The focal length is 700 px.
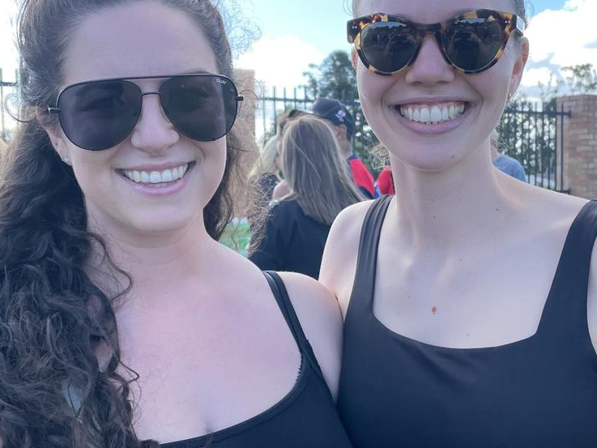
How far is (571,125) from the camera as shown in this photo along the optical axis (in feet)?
39.7

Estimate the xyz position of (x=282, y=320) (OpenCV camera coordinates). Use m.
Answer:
(-0.04, 0.23, 1.64)

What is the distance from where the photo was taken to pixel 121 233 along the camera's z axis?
5.11 feet

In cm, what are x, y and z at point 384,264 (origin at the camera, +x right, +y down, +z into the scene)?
(21, 10, 172)

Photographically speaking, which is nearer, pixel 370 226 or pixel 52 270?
pixel 52 270

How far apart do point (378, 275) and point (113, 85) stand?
0.76 meters

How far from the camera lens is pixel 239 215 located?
2.06 metres

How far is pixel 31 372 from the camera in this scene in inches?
50.1

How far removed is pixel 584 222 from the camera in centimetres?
136

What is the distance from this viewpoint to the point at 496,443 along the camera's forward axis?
130 cm

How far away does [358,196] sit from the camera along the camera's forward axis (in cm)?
377

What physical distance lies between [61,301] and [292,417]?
521mm

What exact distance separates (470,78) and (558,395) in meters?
0.68

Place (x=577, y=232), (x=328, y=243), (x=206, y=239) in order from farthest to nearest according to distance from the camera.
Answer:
(x=328, y=243) → (x=206, y=239) → (x=577, y=232)

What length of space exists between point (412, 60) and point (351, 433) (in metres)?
0.83

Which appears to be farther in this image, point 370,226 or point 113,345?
point 370,226

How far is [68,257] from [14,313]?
174 millimetres

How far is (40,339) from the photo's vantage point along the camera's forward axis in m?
1.32

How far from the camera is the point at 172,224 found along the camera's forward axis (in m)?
1.49

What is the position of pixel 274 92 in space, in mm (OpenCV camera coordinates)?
(-306, -1683, 8940)

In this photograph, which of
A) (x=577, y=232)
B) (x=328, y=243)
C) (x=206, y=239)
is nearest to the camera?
(x=577, y=232)

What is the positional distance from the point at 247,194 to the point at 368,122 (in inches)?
24.4
